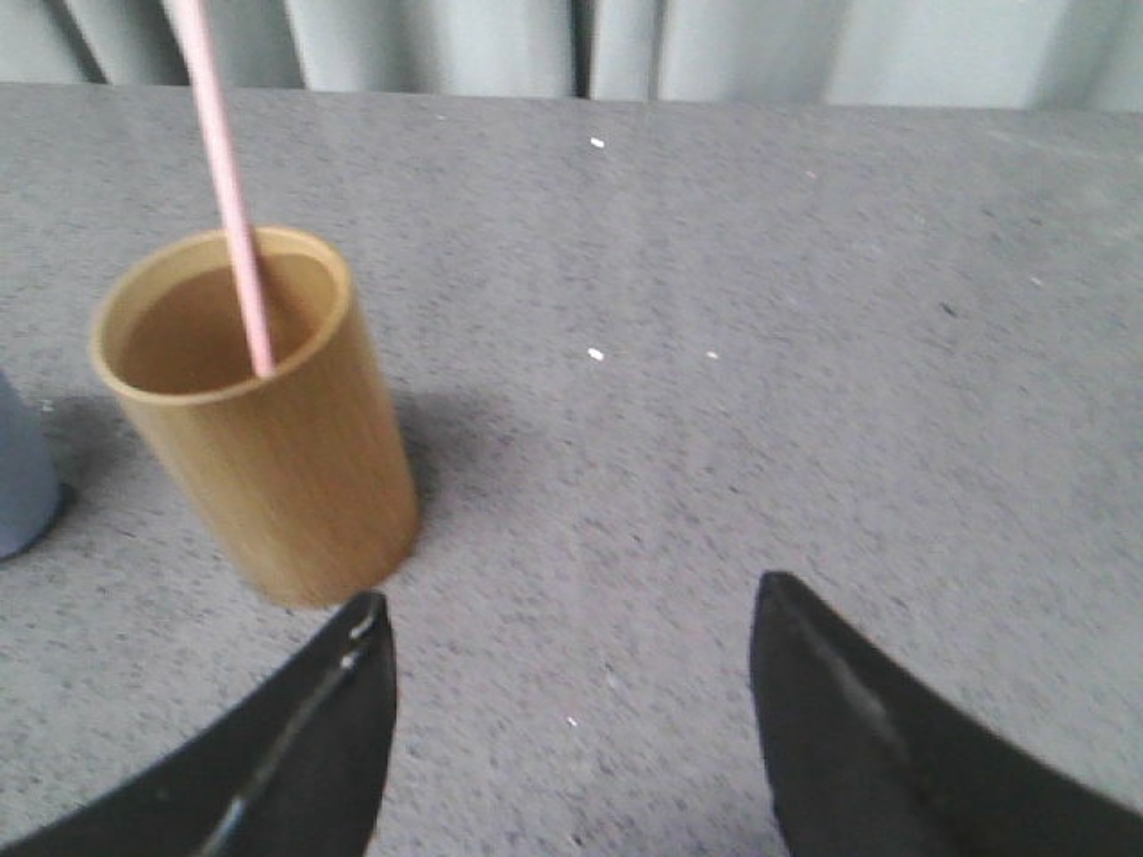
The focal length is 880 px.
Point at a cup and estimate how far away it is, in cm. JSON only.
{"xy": [292, 465], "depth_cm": 28.2}
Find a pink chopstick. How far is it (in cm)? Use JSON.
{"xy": [227, 177], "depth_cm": 29.0}
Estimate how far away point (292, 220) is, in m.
0.517
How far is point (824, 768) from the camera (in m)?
0.088
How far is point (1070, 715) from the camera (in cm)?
31.3
